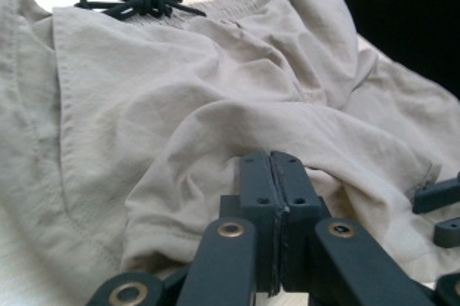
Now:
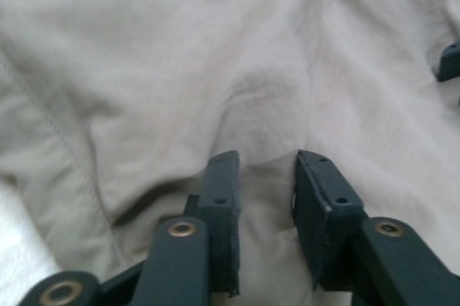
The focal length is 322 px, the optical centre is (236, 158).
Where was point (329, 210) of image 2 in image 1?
on the gripper
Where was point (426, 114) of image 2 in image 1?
hidden
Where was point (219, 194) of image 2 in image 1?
on the gripper
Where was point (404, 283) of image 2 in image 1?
on the gripper
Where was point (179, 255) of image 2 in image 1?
on the gripper
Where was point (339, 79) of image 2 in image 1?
hidden
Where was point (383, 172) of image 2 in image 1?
out of view
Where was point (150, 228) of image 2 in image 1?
out of view
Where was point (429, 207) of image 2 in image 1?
out of view
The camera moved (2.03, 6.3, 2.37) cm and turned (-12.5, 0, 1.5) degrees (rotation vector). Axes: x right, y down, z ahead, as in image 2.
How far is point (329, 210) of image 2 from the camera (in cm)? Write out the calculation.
Match in image 1: it moves with the camera, so can't triangulate
Depth ≈ 7.8 cm
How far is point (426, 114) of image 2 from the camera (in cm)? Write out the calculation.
Match in image 1: hidden, so can't triangulate
Depth ≈ 21.1 cm
